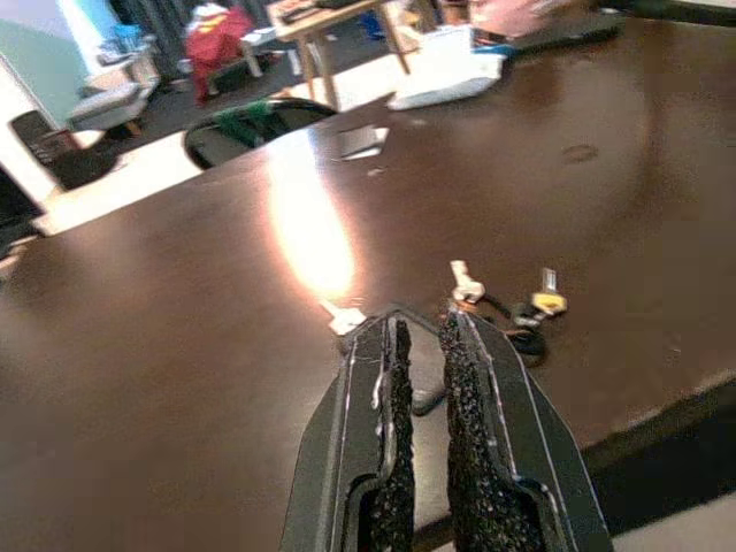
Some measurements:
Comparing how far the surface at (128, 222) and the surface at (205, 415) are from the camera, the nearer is the surface at (205, 415).
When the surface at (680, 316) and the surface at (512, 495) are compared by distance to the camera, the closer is the surface at (512, 495).
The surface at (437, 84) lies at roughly 684 millimetres from the camera.
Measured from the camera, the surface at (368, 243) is 461 millimetres away.
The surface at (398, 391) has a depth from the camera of 81 millimetres.
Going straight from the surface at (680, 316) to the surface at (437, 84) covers 509 millimetres.
